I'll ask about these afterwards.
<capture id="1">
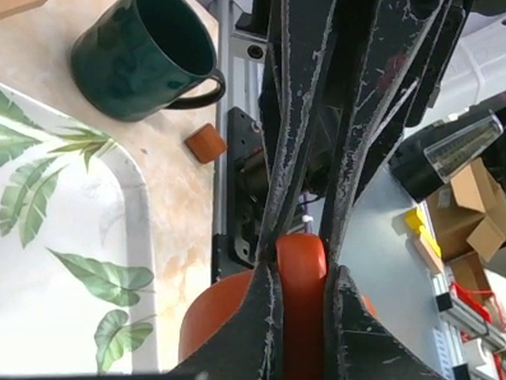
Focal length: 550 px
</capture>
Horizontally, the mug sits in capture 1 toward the left.
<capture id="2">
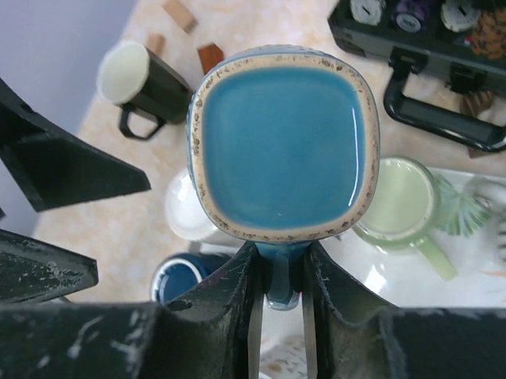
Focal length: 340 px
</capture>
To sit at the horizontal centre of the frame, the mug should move right.
